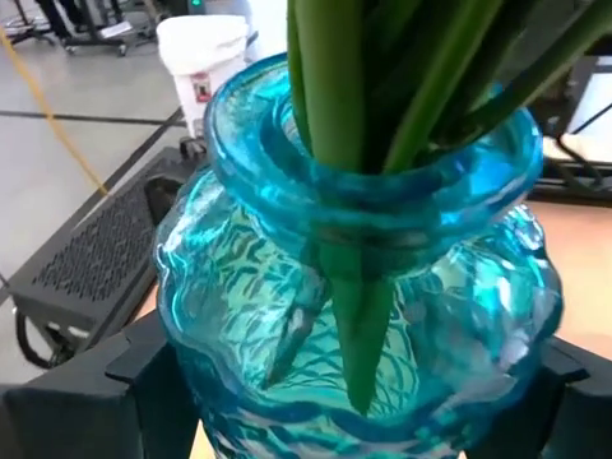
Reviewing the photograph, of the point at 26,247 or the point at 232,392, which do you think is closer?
the point at 232,392

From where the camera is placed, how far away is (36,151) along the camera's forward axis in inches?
91.92

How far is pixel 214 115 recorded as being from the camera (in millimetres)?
65

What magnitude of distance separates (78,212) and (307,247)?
2.109 metres

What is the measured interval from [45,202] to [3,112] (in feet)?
4.264

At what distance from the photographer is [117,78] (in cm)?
317.9

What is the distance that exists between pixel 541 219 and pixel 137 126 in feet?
8.327

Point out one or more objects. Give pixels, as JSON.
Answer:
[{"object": "blue glass vase", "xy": [355, 268]}]

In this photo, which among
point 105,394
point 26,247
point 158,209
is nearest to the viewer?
point 105,394

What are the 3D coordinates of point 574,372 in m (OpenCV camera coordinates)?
(0.040, 0.021, 0.063)

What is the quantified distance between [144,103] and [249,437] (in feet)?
10.125

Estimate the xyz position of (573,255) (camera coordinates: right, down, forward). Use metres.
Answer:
(0.273, 0.027, 0.437)

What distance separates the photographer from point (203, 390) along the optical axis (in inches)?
2.53

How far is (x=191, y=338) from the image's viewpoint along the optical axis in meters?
0.061

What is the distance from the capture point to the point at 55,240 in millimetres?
1725

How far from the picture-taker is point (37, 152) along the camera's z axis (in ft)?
7.615

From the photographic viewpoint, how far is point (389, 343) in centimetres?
5.7

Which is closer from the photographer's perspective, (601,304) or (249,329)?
(249,329)
